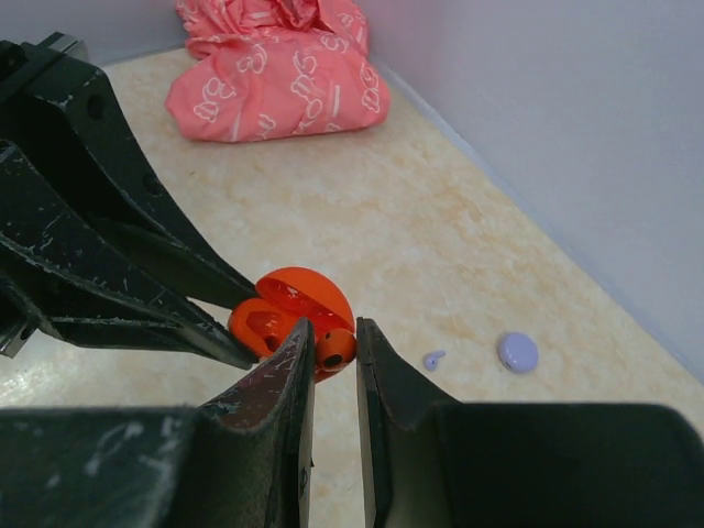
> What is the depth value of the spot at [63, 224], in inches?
~5.0in
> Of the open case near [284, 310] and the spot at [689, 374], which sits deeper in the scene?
the spot at [689, 374]
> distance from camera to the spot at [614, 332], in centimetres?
~59.9cm
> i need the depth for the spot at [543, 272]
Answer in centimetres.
~61.8cm
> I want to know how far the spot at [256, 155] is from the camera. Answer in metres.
~0.573m
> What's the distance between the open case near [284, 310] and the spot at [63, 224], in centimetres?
~8.6cm
